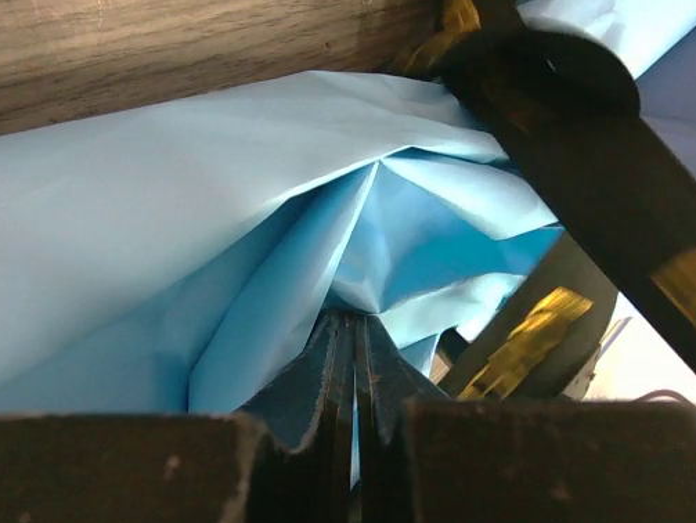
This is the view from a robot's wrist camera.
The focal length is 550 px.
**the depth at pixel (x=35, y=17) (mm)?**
89 mm.

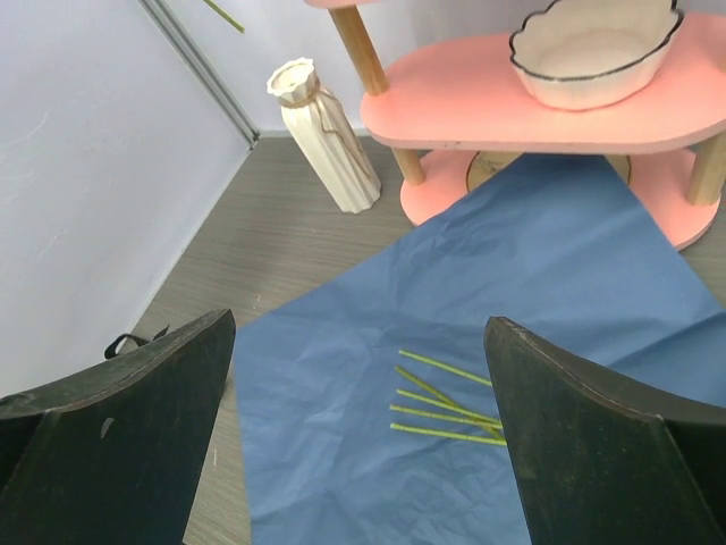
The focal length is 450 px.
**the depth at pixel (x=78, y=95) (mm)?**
726 mm.

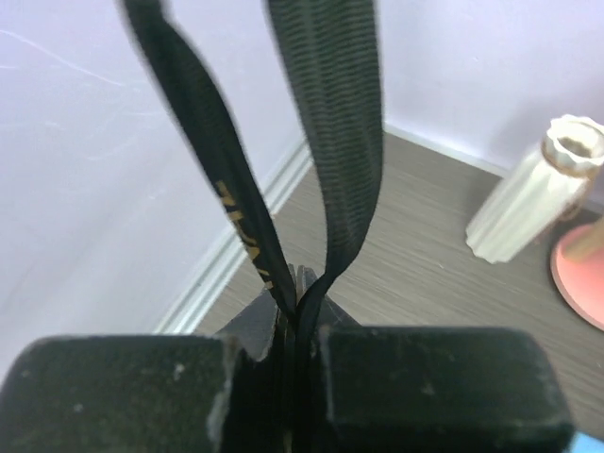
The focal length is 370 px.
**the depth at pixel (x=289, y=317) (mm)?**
92 mm.

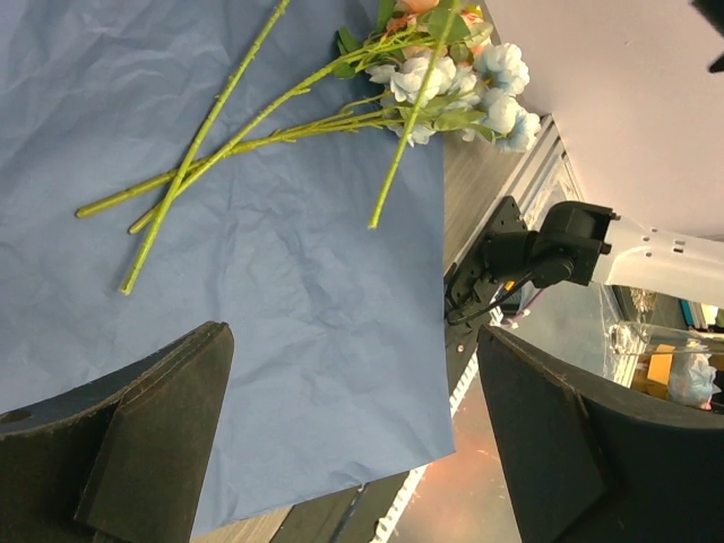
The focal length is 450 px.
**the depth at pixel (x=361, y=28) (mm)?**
449 mm.

